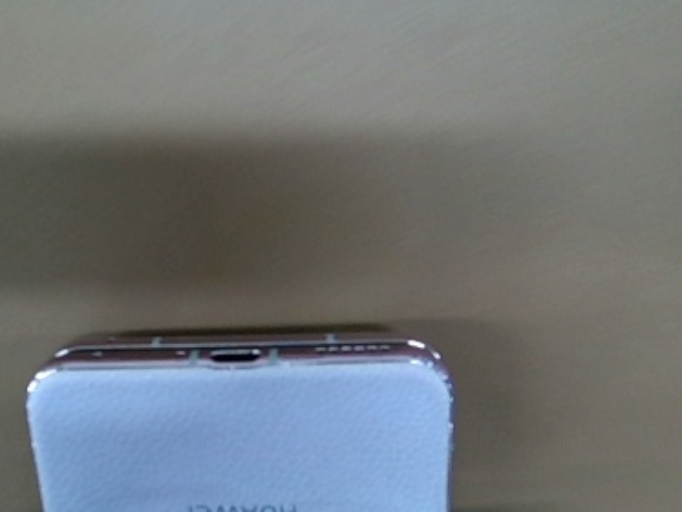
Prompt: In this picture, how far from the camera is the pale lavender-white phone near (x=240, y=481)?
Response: 11.9 cm

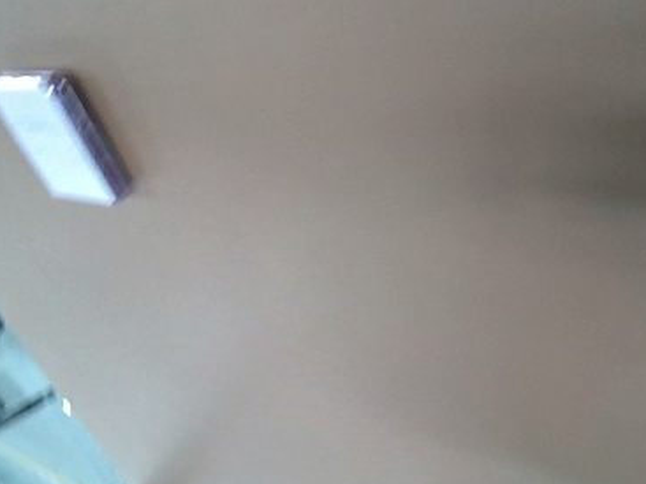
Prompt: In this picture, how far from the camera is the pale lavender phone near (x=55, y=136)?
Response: 43.3 cm

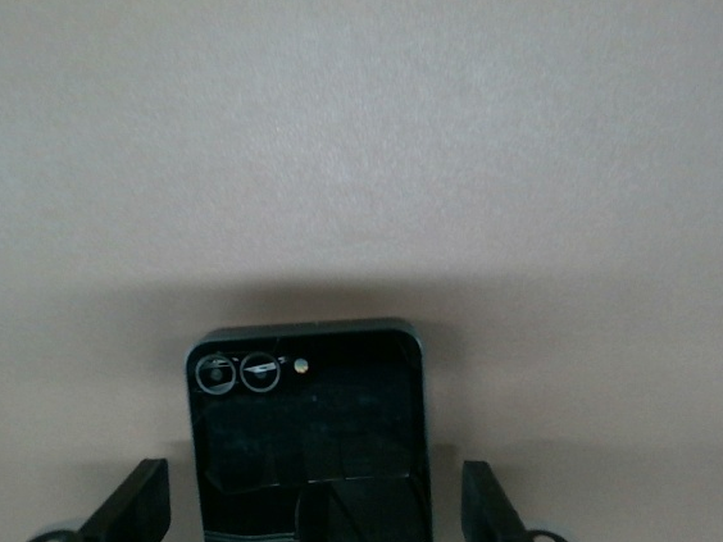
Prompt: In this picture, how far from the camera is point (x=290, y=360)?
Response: 13.8 cm

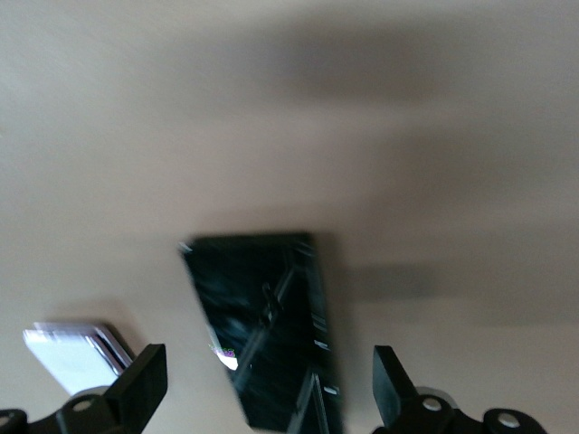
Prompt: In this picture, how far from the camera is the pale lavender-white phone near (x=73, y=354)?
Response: 25.9 cm

